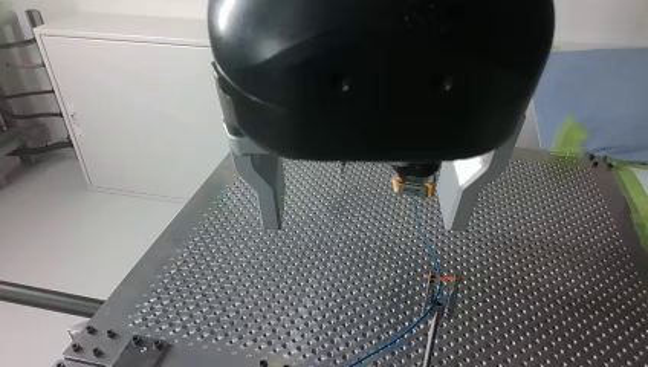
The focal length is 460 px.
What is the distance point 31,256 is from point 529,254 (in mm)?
1765

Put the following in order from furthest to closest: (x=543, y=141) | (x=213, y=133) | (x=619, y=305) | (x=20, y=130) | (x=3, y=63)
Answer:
(x=20, y=130)
(x=3, y=63)
(x=213, y=133)
(x=543, y=141)
(x=619, y=305)

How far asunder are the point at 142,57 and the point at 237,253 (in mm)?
1196

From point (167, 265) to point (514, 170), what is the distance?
2.314 ft

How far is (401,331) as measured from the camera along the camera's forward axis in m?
0.63

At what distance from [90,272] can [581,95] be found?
1.67 meters

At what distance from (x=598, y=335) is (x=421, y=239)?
28.6cm

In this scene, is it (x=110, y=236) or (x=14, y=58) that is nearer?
(x=110, y=236)

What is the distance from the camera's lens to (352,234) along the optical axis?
795 millimetres

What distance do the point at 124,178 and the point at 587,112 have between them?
1760 mm

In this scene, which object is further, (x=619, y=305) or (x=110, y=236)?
(x=110, y=236)

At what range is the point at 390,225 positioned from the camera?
0.82m

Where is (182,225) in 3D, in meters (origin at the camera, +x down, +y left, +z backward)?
(0.048, 0.256, -0.812)

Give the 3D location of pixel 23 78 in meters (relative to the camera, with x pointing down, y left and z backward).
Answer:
(-0.535, 1.370, -2.083)

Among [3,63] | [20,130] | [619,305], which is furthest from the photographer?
[20,130]

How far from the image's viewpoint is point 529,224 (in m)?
0.82

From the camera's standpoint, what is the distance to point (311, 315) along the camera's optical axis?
25.51 inches

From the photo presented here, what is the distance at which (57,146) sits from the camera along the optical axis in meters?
2.24

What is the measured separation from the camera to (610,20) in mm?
1418

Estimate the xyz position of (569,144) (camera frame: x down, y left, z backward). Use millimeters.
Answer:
(-120, -537, -1044)

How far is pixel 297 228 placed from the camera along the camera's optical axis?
2.649ft

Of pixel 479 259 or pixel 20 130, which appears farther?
pixel 20 130

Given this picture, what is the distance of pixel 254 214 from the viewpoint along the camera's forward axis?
83.9 centimetres
